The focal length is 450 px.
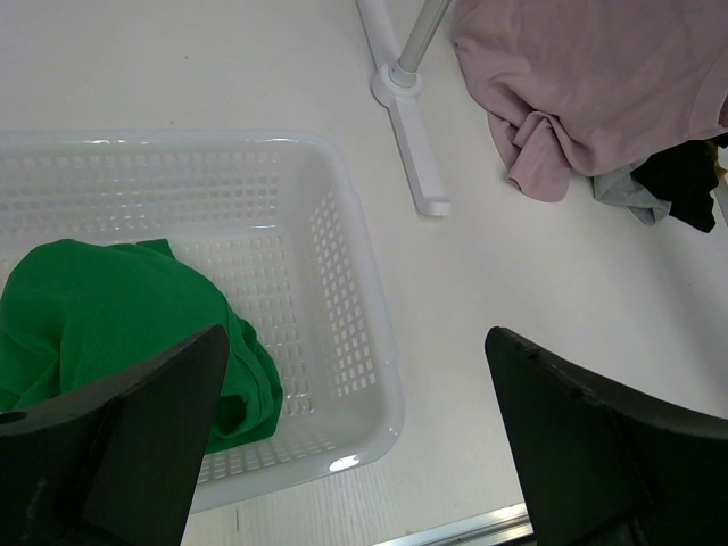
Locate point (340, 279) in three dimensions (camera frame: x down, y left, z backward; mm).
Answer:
(2, 20, -359)

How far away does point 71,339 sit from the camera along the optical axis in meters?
0.266

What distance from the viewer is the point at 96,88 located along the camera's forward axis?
45.0cm

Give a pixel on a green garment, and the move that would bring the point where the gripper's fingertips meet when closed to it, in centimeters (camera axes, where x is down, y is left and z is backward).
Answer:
(113, 320), offset (0.8, 15.9, -13.2)

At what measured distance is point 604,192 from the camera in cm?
57.5

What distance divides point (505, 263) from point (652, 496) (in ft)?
1.496

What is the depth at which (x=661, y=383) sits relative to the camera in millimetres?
499

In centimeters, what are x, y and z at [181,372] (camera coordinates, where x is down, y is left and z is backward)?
(2.3, 4.5, -10.8)

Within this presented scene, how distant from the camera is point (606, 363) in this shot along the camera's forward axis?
0.490 meters

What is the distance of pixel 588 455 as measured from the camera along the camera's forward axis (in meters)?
0.083

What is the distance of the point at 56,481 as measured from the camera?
0.065 meters

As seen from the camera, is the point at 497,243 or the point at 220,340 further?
the point at 497,243

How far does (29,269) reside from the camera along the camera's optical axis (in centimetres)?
28.3

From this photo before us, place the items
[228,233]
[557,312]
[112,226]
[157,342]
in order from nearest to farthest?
[157,342] → [112,226] → [228,233] → [557,312]

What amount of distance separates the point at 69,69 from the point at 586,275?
2.003ft

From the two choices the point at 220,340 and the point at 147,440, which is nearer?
the point at 147,440

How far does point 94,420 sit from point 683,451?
0.292 ft

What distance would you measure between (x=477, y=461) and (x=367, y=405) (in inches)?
6.13
